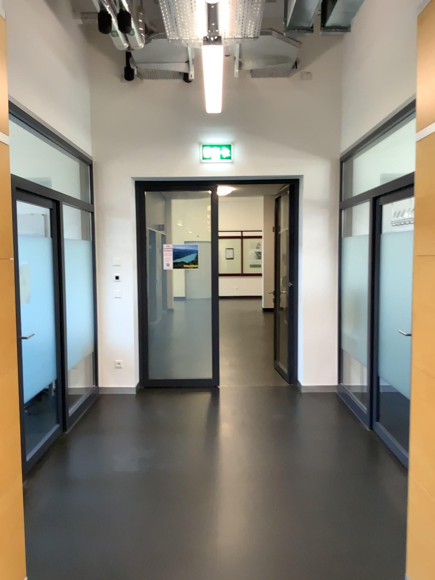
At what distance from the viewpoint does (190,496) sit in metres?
3.15

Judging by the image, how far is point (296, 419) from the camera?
450cm

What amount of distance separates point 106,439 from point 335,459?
1903 millimetres

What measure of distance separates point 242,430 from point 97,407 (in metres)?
1.62

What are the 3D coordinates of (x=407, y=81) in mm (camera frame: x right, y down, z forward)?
(1350, -1426, 3389)

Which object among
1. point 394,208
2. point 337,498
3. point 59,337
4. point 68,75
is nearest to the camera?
point 337,498

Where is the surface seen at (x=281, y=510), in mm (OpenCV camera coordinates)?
(398, 1397, 2967)

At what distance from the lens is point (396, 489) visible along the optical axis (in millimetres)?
3168

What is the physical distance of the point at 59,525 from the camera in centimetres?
284

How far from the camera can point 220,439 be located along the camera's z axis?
4.06 meters

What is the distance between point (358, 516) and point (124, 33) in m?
3.90

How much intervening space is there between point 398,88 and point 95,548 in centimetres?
363

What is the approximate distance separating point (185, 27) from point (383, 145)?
1.83 metres

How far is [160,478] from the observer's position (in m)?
3.40

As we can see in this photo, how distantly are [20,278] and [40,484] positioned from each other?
1.49m

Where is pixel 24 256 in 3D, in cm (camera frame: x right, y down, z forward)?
(-149, -21, 374)

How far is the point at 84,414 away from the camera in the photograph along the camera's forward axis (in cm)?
473

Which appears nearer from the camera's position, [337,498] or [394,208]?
[337,498]

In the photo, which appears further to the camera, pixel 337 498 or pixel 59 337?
pixel 59 337

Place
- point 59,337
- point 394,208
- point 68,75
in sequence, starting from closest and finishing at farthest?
point 394,208 → point 59,337 → point 68,75

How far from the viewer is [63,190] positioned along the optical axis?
4.25 meters

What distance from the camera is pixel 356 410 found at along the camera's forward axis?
15.2ft
